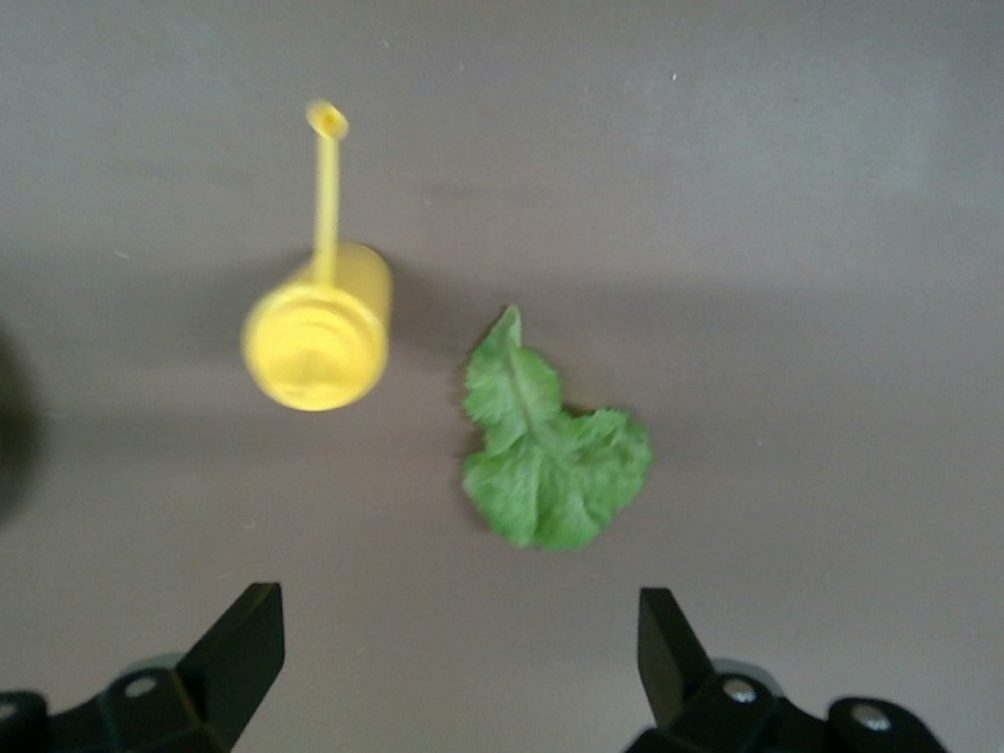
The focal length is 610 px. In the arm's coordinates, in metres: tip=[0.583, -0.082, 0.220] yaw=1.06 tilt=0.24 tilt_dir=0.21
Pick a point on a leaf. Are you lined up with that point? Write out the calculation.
Leaf: at (552, 474)
Where the gripper would land: (427, 374)
Gap right in the image ~ 0.077 m
Gap up in the image ~ -0.069 m
Image right, in the arm's axes = (cos(yaw), sin(yaw)) = (cos(1.06), sin(1.06)) = (0.489, 0.872)
Image up, in the arm's axes = (-sin(yaw), cos(yaw)) = (-0.872, 0.489)
Move = gap right * image right + gap up * image up = 0.077 * (0.489, 0.872) + (-0.069) * (-0.872, 0.489) = (0.098, 0.033) m
New position = tip + move = (0.583, -0.082) + (0.098, 0.033) = (0.681, -0.049) m
Distance to move = sqrt(0.098**2 + 0.033**2) = 0.103 m
Lined up (within 0.02 m)? 0.103 >= 0.02, so no
